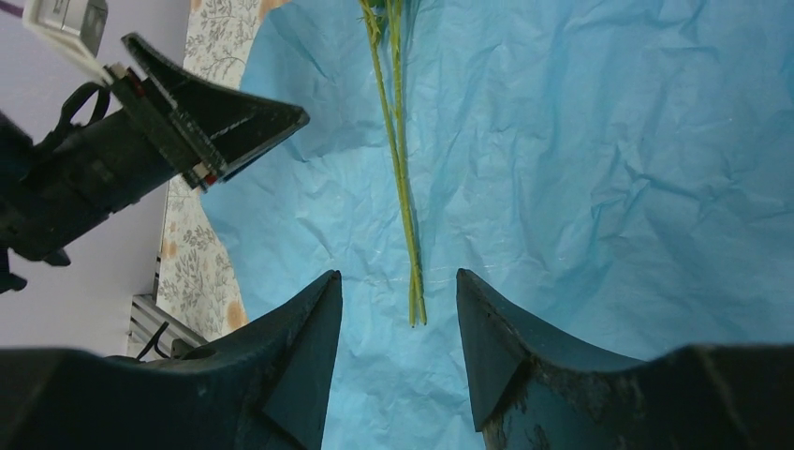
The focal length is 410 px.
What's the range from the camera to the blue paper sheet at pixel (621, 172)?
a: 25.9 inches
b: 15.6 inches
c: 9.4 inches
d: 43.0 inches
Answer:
c
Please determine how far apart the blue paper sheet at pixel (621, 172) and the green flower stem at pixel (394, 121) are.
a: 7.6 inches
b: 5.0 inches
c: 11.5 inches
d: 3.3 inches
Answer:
a
